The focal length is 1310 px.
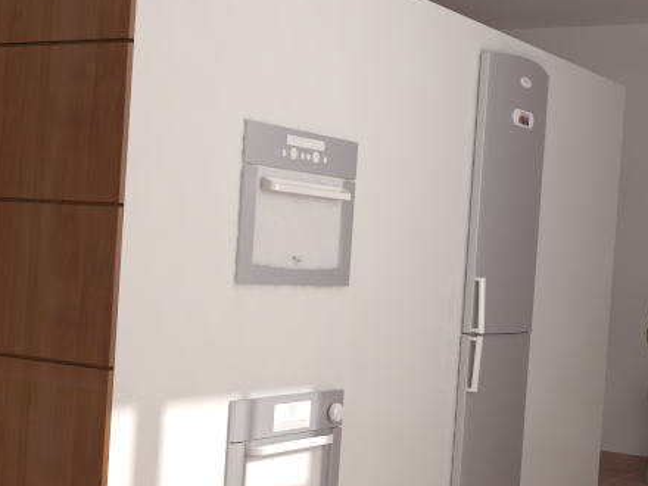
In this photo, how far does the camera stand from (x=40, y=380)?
328 centimetres

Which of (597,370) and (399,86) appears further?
(597,370)

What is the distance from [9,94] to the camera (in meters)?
3.37

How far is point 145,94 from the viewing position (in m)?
3.24

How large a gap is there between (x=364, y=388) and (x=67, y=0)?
65.3 inches

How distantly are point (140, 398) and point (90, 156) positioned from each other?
24.3 inches

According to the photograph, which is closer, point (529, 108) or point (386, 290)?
point (386, 290)

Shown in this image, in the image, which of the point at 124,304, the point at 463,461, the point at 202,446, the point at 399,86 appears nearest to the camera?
the point at 124,304

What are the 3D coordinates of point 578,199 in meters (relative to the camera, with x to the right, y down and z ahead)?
(1.13, -0.19, 5.86)

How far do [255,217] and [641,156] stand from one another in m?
4.18

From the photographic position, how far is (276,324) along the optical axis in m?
3.80

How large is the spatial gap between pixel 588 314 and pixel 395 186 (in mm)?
2015

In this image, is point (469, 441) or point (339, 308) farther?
point (469, 441)

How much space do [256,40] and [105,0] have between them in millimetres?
551

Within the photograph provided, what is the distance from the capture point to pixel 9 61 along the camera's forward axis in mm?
3378

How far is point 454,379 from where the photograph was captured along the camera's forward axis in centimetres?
486

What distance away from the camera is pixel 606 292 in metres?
6.25

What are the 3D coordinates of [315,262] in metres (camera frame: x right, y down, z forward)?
(-0.02, 0.06, 3.95)

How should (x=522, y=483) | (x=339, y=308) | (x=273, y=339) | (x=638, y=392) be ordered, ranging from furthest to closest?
(x=638, y=392) → (x=522, y=483) → (x=339, y=308) → (x=273, y=339)

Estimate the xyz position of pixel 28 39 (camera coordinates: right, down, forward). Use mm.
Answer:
(-756, -521, 3345)

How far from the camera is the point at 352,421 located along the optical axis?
4.22 meters

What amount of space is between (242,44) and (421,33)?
107 cm

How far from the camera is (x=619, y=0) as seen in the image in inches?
267
